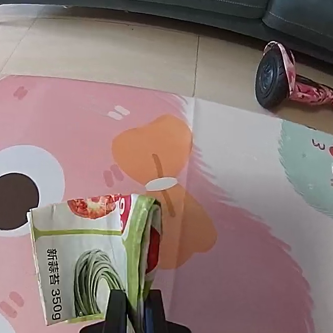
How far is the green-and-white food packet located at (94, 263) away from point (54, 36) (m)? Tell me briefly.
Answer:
Estimated: 1.49 m.
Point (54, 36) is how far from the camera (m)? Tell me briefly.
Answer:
Its depth is about 1.35 m.
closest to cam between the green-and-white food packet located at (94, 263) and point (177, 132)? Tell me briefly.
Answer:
The green-and-white food packet located at (94, 263) is the nearer one.
